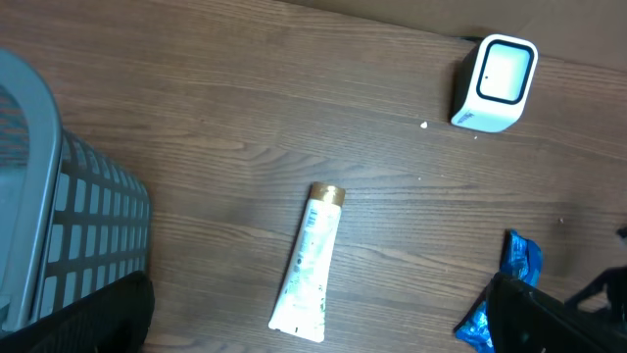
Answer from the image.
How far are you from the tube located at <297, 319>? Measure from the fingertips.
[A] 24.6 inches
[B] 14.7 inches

[B] 14.7 inches

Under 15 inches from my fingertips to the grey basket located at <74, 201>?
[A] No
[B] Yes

[B] Yes

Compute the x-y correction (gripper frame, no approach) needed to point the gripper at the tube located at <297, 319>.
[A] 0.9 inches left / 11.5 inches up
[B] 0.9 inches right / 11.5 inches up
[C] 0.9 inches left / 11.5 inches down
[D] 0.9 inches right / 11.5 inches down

[C] 0.9 inches left / 11.5 inches down

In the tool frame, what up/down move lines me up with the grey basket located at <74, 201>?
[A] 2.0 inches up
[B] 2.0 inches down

[B] 2.0 inches down

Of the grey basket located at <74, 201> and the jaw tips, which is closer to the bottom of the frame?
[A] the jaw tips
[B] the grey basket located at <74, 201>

[A] the jaw tips

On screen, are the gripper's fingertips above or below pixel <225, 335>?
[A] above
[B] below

[A] above

